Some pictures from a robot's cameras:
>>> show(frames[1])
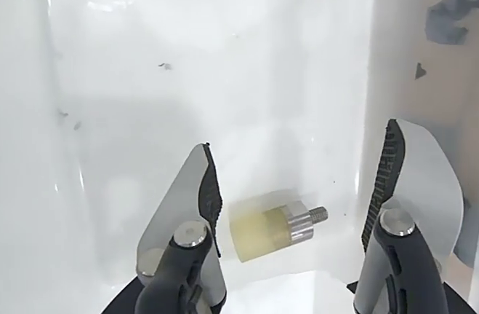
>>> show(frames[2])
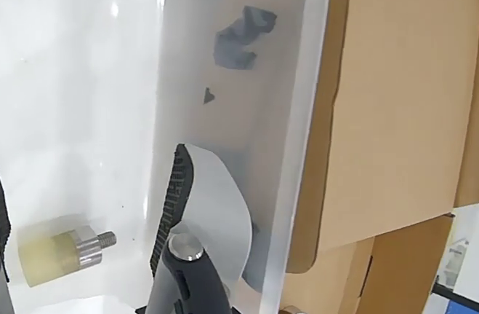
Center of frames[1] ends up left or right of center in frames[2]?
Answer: Left
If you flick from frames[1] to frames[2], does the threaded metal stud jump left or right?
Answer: Left
